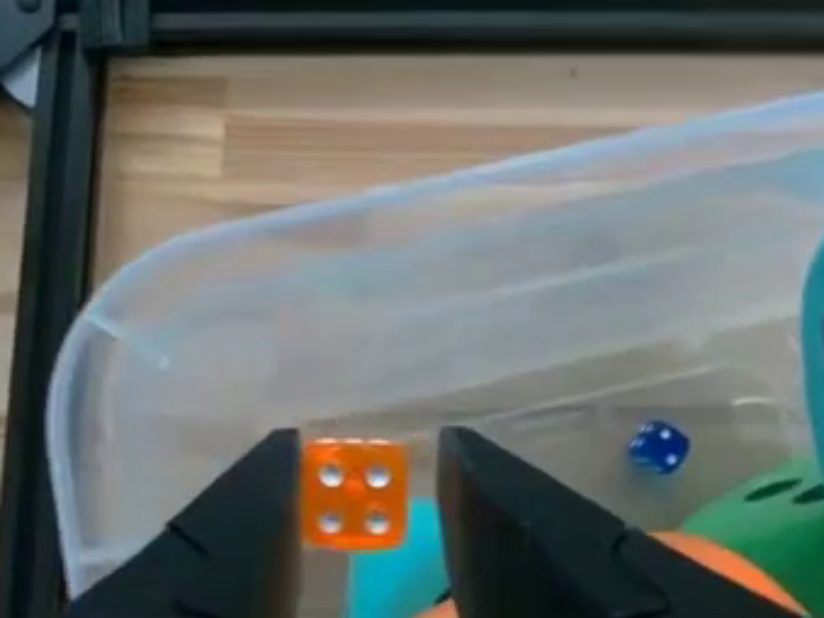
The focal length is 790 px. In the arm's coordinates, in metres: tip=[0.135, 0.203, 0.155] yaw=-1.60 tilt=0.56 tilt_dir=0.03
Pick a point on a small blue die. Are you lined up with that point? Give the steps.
Small blue die: pixel (662, 446)
Spot straight below the gripper: (375, 456)
Offset right in the image ≈ 0.105 m
Offset up in the image ≈ 0.009 m
Image right, in the arm's axes = (cos(yaw), sin(yaw)) = (cos(-1.60), sin(-1.60)) = (-0.029, -1.000)
Image up, in the arm's axes = (-sin(yaw), cos(yaw)) = (1.000, -0.029)
Move = offset right · image right + offset up · image up = 0.105 · (-0.029, -1.000) + 0.009 · (1.000, -0.029) = (0.006, -0.105) m
Goal = tip + move = (0.135, 0.203) + (0.006, -0.105) = (0.141, 0.098) m
Distance to move = √(0.006² + (-0.105)²) = 0.105 m
Lined up (within 0.02 m)? 0.105 ≥ 0.02, so no
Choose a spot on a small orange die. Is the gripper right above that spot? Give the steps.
Small orange die: pixel (353, 468)
Spot straight below the gripper: (375, 456)
Offset right in the image ≈ -0.003 m
Offset up in the image ≈ -0.001 m
Image right, in the arm's axes = (cos(yaw), sin(yaw)) = (cos(-1.60), sin(-1.60)) = (-0.029, -1.000)
Image up, in the arm's axes = (-sin(yaw), cos(yaw)) = (1.000, -0.029)
Move = offset right · image right + offset up · image up = -0.003 · (-0.029, -1.000) + (-0.001) · (1.000, -0.029) = (-0.001, 0.003) m
Goal = tip + move = (0.135, 0.203) + (-0.001, 0.003) = (0.134, 0.206) m
Distance to move = √((-0.001)² + 0.003²) = 0.003 m
Lined up (within 0.02 m)? 0.003 < 0.02, so yes
